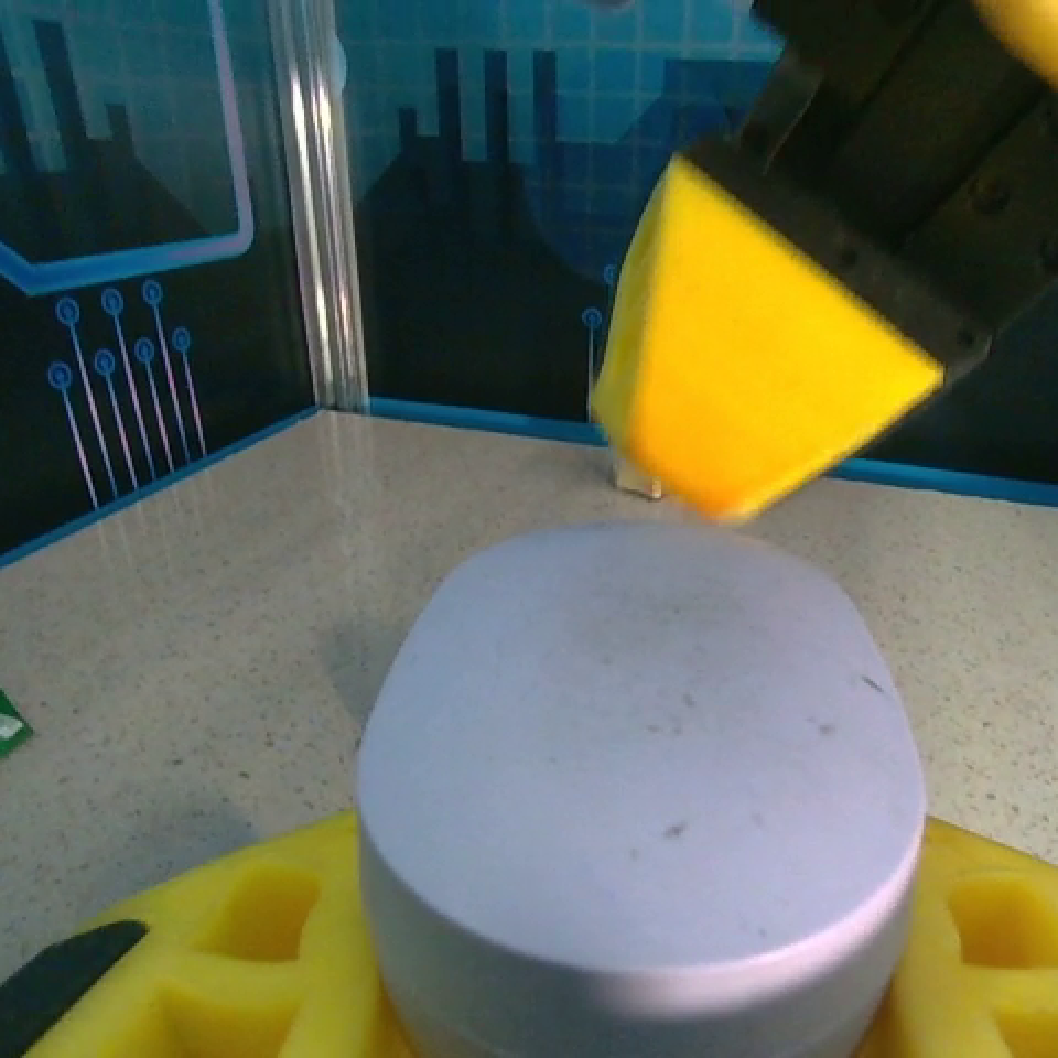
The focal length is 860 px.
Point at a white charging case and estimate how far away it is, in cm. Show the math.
Position in the image: (642, 787)
Opposite edges: (358, 790), (922, 790)
Apparent size = 922 - 358 = 564 px
Physical size ≈ 3.5 cm
Distance = focal length · physical size / apparent size = 860 · 3.5 / 564 = 5.3 cm
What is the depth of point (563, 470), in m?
0.668
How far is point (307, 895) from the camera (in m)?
0.068
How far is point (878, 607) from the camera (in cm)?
49.2
